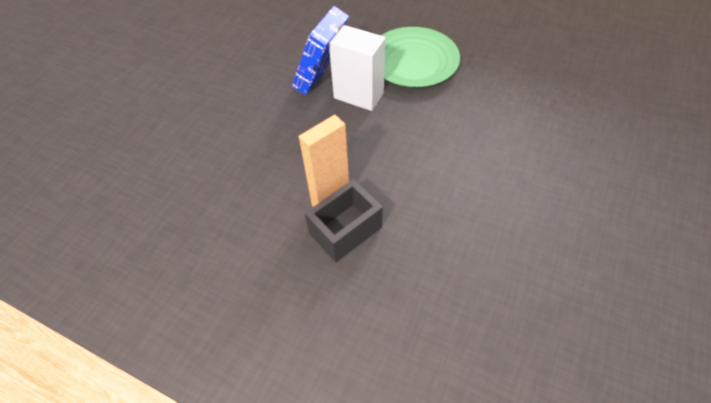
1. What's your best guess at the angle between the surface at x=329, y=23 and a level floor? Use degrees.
~23 deg
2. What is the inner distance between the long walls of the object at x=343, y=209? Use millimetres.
~42 millimeters
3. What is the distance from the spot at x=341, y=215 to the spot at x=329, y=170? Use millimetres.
~80 millimeters
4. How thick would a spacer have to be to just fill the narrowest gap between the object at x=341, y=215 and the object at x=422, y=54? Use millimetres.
~230 millimeters
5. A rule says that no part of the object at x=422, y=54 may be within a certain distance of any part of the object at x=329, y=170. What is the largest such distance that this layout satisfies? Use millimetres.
~215 millimeters
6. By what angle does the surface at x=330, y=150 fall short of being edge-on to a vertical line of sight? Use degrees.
~0 deg
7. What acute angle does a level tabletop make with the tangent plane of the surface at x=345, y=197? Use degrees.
~89 deg
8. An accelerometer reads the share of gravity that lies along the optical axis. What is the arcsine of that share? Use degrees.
~56 deg
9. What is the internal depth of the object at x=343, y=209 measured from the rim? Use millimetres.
~45 millimeters
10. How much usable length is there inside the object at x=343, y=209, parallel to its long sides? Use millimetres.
~65 millimeters
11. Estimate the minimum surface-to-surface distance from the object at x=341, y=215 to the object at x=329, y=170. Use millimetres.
~12 millimeters
